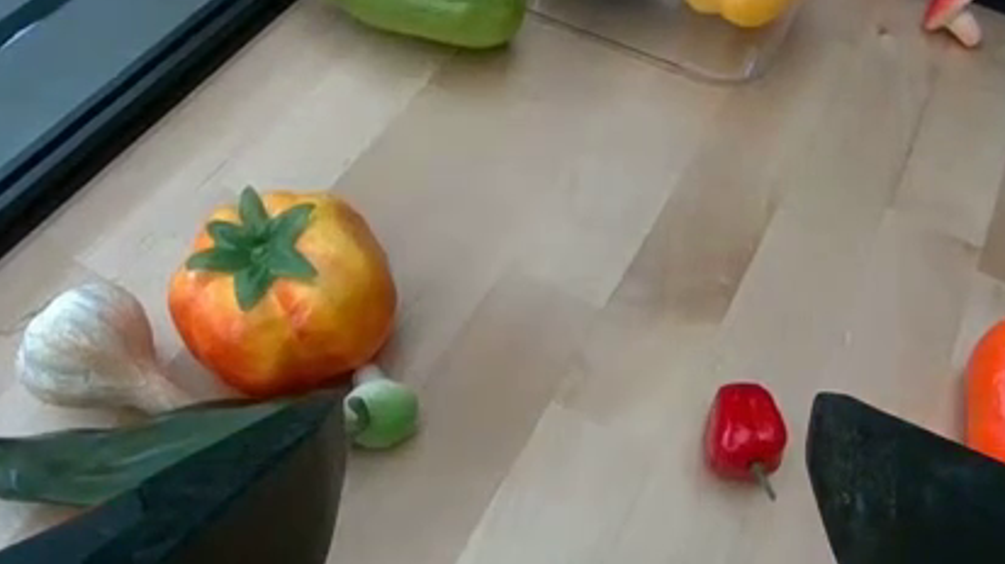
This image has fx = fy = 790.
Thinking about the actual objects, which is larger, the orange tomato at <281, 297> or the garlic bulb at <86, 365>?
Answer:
orange tomato
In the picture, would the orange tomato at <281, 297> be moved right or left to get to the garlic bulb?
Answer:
left
